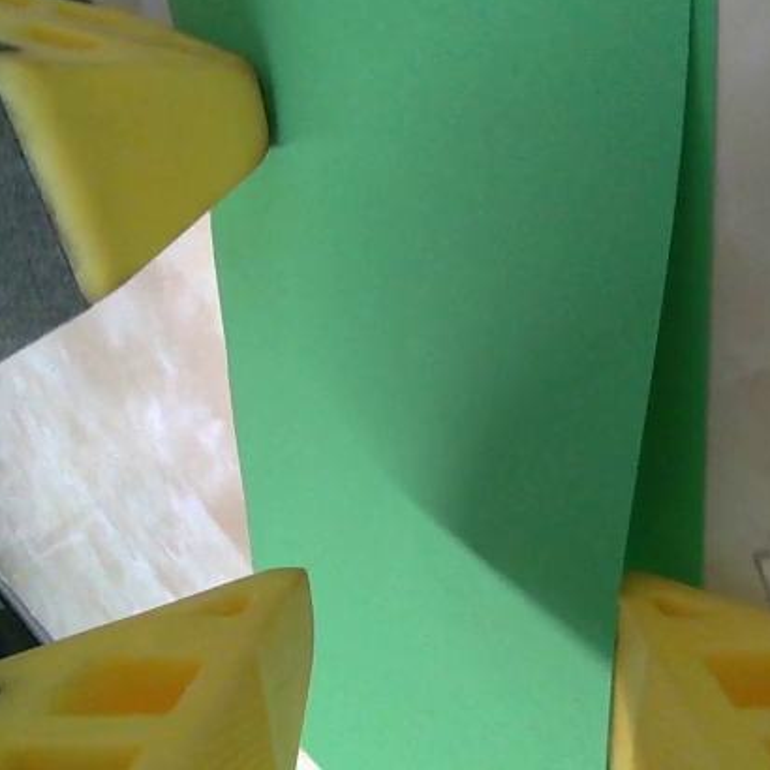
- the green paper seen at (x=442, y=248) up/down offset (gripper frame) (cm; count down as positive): -4
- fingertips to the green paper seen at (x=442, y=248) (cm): 5
